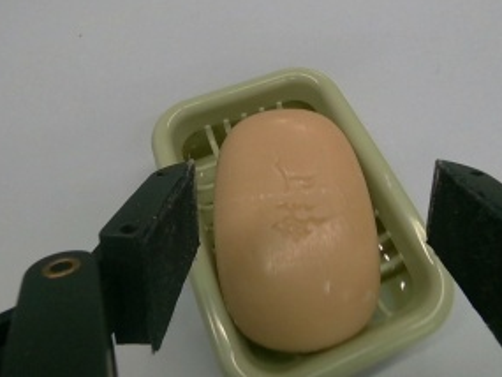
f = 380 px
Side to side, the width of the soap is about 0.052 m.
